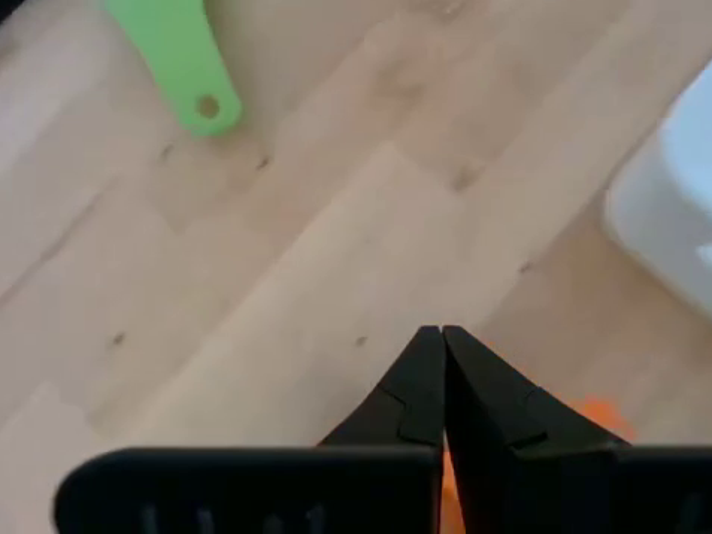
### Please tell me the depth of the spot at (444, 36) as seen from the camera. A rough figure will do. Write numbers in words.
twenty-four centimetres

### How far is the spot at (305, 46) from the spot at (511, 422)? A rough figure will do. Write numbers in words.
twenty-four centimetres

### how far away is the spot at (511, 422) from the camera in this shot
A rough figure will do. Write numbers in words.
six centimetres

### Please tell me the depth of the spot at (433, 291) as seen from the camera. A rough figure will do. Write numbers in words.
twenty-two centimetres

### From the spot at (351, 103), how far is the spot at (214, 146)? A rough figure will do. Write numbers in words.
seven centimetres

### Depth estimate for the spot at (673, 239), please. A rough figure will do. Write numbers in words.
seventeen centimetres

